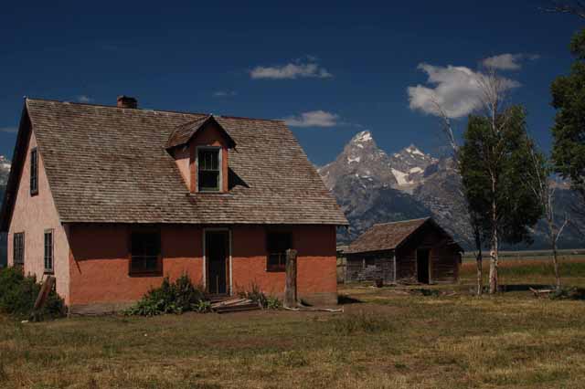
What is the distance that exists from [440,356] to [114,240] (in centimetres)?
1432

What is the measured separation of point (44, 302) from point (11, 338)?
5943 millimetres

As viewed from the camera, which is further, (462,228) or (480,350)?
(462,228)

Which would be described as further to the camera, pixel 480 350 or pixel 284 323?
pixel 284 323

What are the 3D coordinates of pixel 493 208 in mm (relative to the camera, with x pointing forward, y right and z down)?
(36531, 10620, 750)

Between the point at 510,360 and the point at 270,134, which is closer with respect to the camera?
the point at 510,360

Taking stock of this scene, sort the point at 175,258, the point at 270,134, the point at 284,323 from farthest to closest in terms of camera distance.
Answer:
the point at 270,134 → the point at 175,258 → the point at 284,323

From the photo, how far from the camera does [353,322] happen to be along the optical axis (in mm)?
18344

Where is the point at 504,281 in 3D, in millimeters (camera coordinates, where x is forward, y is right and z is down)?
(52219, 16011, 6605)

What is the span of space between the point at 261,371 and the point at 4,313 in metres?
16.3

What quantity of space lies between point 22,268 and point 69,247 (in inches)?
259

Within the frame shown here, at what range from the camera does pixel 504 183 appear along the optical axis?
1526 inches

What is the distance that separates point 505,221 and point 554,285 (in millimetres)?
5160

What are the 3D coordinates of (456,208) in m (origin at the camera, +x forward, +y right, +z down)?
(38.28, 9.10, 0.79)

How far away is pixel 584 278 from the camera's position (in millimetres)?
51000

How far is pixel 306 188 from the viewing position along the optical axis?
1174 inches

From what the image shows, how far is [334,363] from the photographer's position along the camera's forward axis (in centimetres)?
1294

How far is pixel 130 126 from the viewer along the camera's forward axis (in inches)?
1148

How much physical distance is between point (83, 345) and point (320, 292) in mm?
13875

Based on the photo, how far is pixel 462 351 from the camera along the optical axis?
1423 centimetres

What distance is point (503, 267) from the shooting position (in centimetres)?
6550

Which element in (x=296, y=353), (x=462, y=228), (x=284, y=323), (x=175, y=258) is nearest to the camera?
(x=296, y=353)

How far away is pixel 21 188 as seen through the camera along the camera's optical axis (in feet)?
97.2
